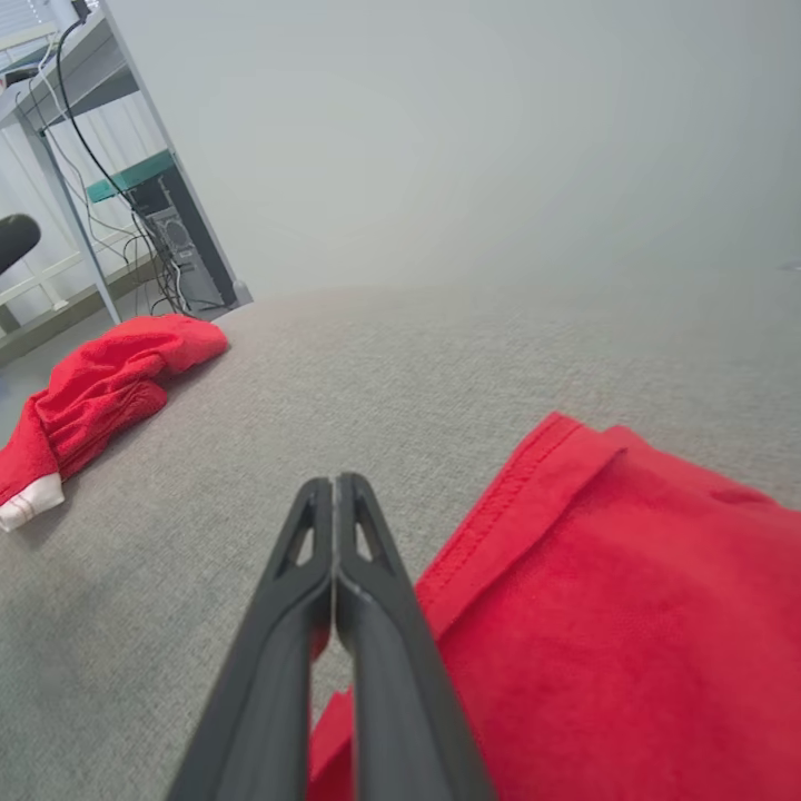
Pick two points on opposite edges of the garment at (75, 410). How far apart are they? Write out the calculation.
Actual size ≈ 5.9 cm
Edges: (49, 382), (106, 443)
Size in pixels = √((106 − 49)² + (443 − 382)²) = 83 px
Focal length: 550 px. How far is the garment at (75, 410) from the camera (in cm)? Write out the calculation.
Depth = focal length × actual size ÷ size in pixels = 550 × 5.9 ÷ 83 = 39.1 cm
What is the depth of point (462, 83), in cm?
60.8
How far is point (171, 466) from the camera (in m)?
0.328
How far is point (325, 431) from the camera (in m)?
0.291
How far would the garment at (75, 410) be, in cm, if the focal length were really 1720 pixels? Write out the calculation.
Depth = focal length × actual size ÷ size in pixels = 1720 × 5.9 ÷ 83 = 122.3 cm
